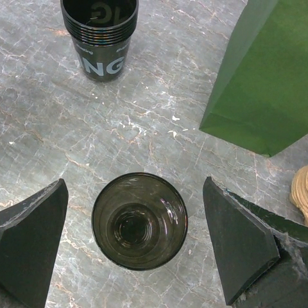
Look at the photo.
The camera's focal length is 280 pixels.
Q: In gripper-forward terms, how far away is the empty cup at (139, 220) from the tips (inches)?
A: 2.8 in forward.
